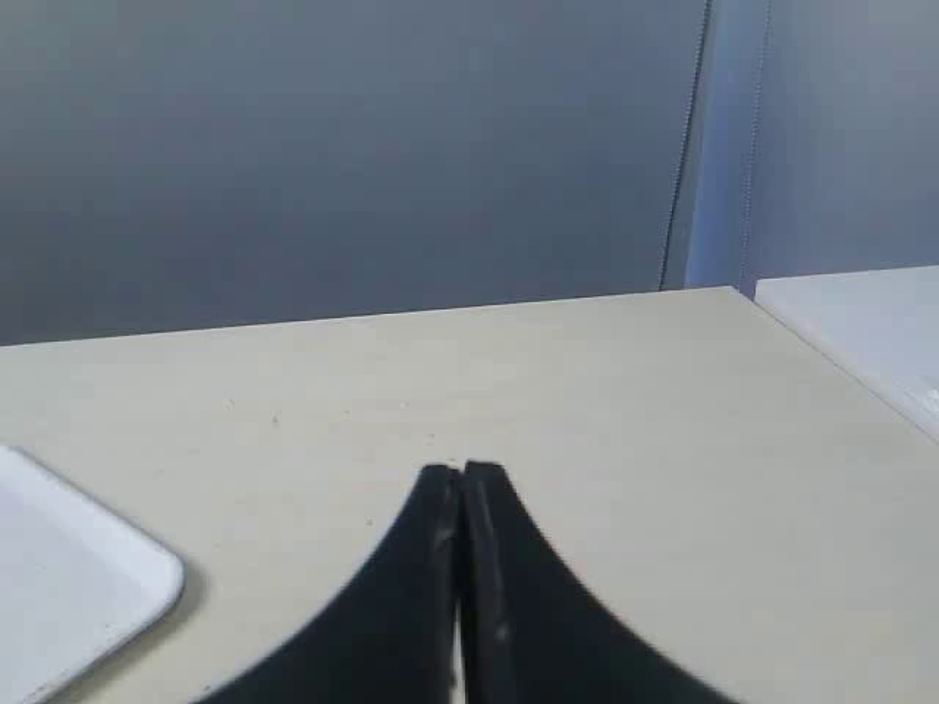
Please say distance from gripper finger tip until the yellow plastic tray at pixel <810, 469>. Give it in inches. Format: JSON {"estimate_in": null}
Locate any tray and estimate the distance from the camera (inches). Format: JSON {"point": [74, 585], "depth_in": 15.4}
